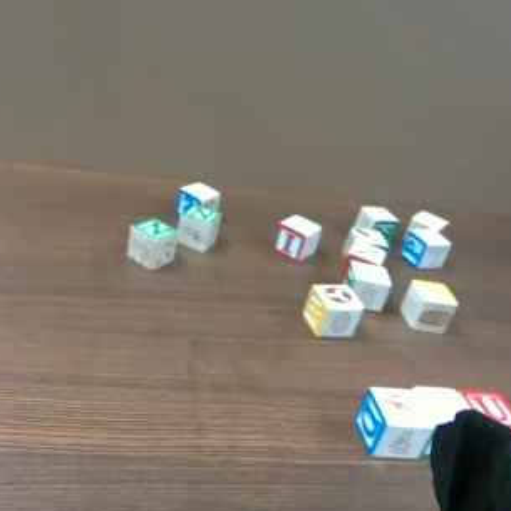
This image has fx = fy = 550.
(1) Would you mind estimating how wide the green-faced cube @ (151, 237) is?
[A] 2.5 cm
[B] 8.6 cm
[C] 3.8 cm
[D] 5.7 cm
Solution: C
